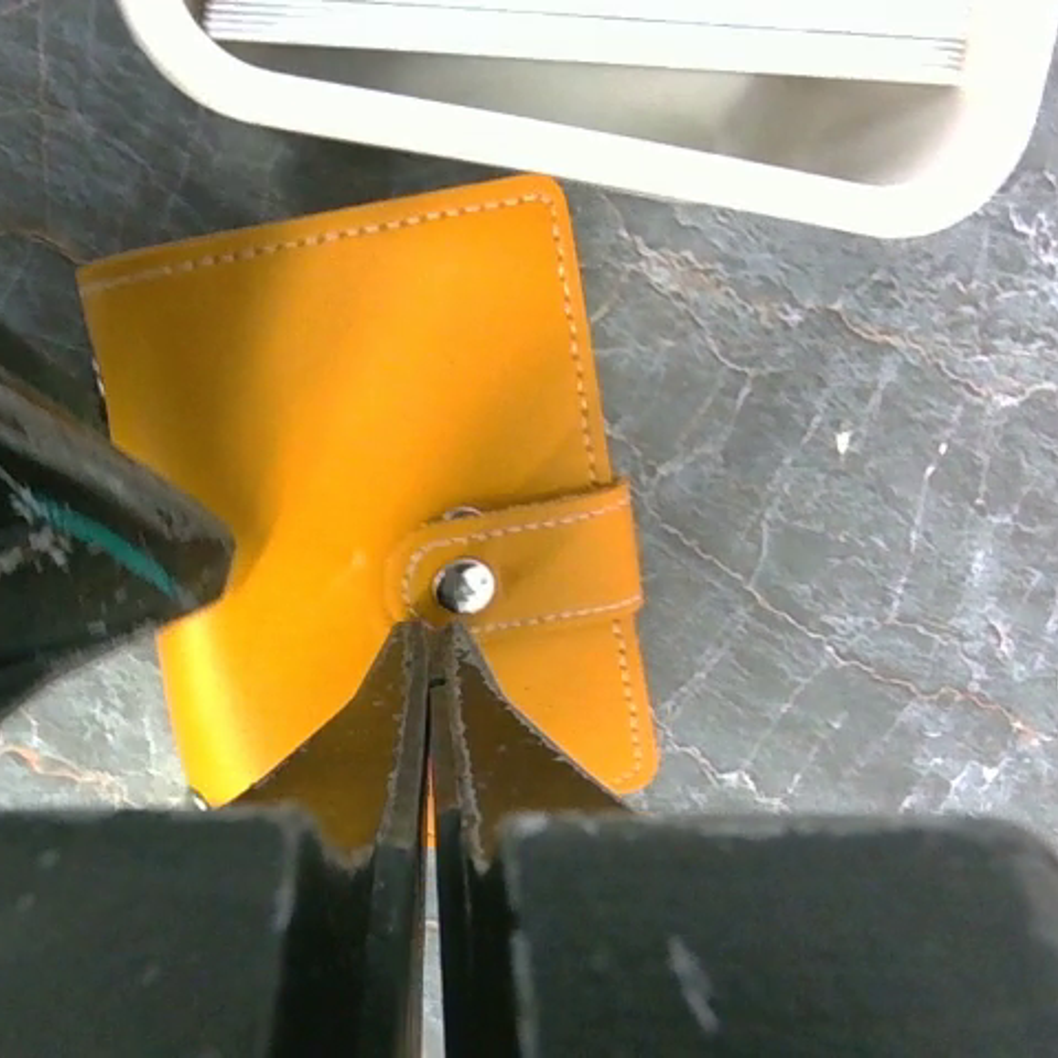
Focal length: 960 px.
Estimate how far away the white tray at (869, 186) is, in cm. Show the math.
Physical span ≈ 8.7 cm
Edges: (239, 119), (1034, 119)
Span in the image = 1034 - 239 = 795 px
Depth = focal length × physical span / span in the image = 960 × 8.7 / 795 = 10.5 cm
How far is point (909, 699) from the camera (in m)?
0.187
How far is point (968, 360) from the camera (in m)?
0.174
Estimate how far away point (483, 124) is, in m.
0.098
